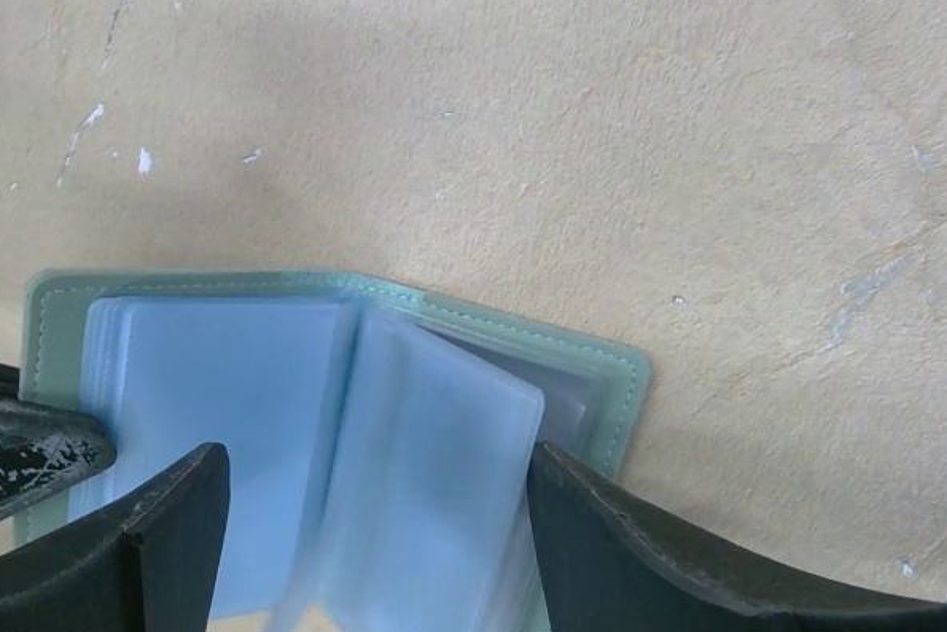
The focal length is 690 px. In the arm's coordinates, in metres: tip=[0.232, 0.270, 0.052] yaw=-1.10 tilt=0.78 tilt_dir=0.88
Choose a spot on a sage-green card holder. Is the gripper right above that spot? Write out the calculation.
Sage-green card holder: pixel (588, 373)
Going straight down, the gripper lands at: (414, 428)
Offset right in the picture ≈ 0.040 m
Offset up in the picture ≈ 0.014 m
Picture right, in the arm's axes = (cos(yaw), sin(yaw)) = (cos(-1.10), sin(-1.10)) = (0.454, -0.891)
Picture up, in the arm's axes = (-sin(yaw), cos(yaw)) = (0.891, 0.454)
Move = offset right * picture right + offset up * picture up = 0.040 * (0.454, -0.891) + 0.014 * (0.891, 0.454) = (0.031, -0.029) m
Goal = tip + move = (0.232, 0.270) + (0.031, -0.029) = (0.263, 0.241) m
Length of the move = sqrt(0.031^2 + (-0.029)^2) = 0.042 m
Lined up (within 0.02 m)? 0.042 >= 0.02, so no
